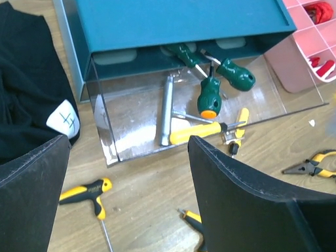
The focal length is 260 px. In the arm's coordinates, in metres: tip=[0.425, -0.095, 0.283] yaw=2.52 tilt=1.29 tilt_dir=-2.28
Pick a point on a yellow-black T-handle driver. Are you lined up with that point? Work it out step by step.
Yellow-black T-handle driver: at (86, 190)
Spot straight below the gripper: (84, 187)
Gap right in the picture: about 0.004 m
Gap up in the picture: about -0.006 m
Picture right, in the arm's axes = (cos(yaw), sin(yaw)) = (cos(2.52), sin(2.52)) = (-0.813, 0.582)
Picture up, in the arm's axes = (-sin(yaw), cos(yaw)) = (-0.582, -0.813)
Move = gap right * picture right + gap up * picture up = 0.004 * (-0.813, 0.582) + (-0.006) * (-0.582, -0.813) = (0.000, 0.007) m
New position = tip + move = (0.425, -0.095) + (0.000, 0.007) = (0.425, -0.088) m
Length of the move = sqrt(0.000^2 + 0.007^2) = 0.007 m
Lined up (within 0.02 m)? 0.007 < 0.02, so yes
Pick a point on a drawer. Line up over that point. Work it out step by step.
Drawer: at (124, 112)
Spot straight below the gripper: (84, 187)
Gap right in the picture: about 0.042 m
Gap up in the picture: about 0.095 m
Picture right, in the arm's axes = (cos(yaw), sin(yaw)) = (cos(2.52), sin(2.52)) = (-0.813, 0.582)
Picture up, in the arm's axes = (-sin(yaw), cos(yaw)) = (-0.582, -0.813)
Move = gap right * picture right + gap up * picture up = 0.042 * (-0.813, 0.582) + 0.095 * (-0.582, -0.813) = (-0.089, -0.053) m
New position = tip + move = (0.425, -0.095) + (-0.089, -0.053) = (0.336, -0.148) m
Length of the move = sqrt((-0.089)^2 + (-0.053)^2) = 0.104 m
Lined up already (within 0.02 m)? 0.104 >= 0.02, so no
